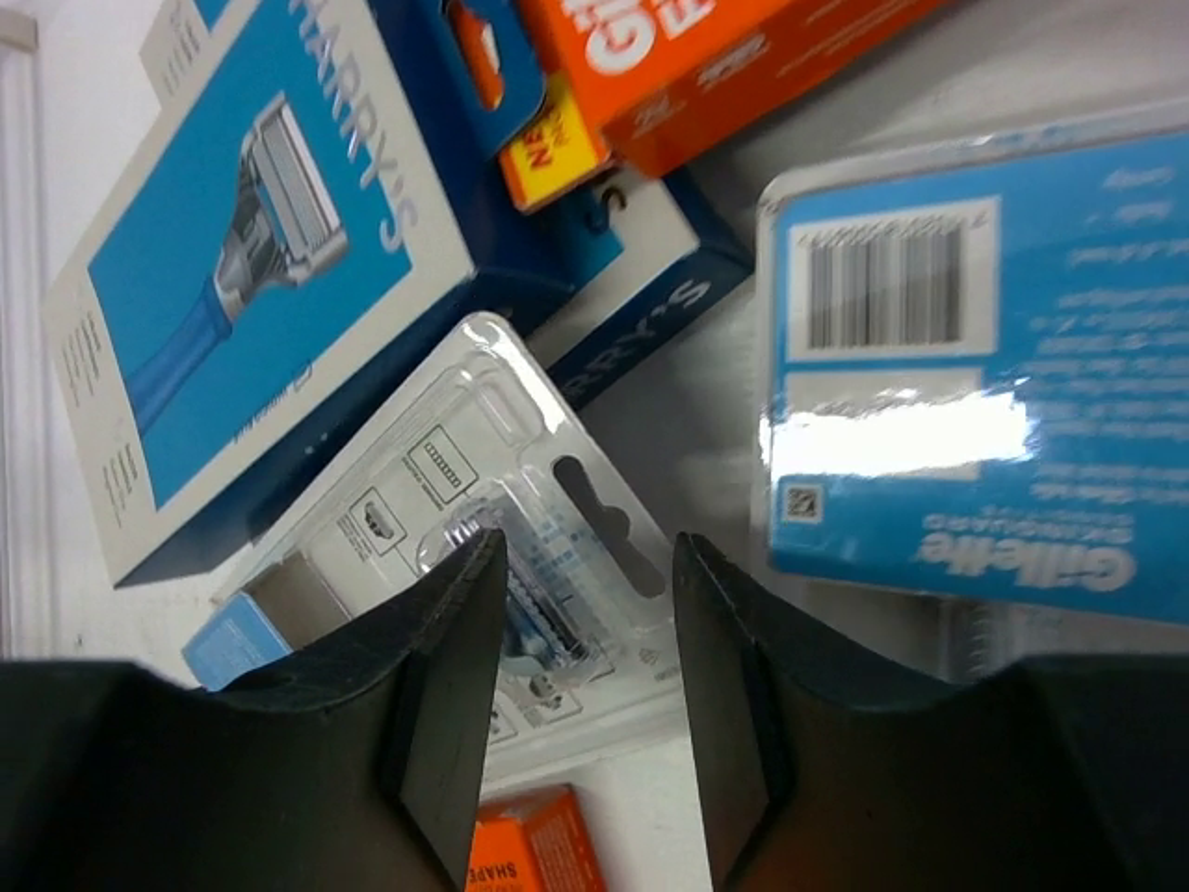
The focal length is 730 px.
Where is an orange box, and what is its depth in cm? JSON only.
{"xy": [530, 846], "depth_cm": 19.9}
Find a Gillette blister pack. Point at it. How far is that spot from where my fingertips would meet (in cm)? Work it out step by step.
Where the fingertips would meet: pixel (576, 535), depth ≈ 14.9 cm
Gillette blister pack: pixel (976, 422), depth ≈ 11.6 cm
Ahead = object depth - fingertip depth = 11.6 - 14.9 = -3.3 cm
Right of the fingertips ≈ 6.5 cm
Down from the fingertips ≈ -2.2 cm
Total distance = sqrt(ahead^2 + right^2 + down^2) = sqrt((-3.3)^2 + 6.5^2 + (-2.2)^2) = 7.6 cm
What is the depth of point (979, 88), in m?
0.154
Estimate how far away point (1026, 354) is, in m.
0.112
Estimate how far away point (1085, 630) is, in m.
0.114
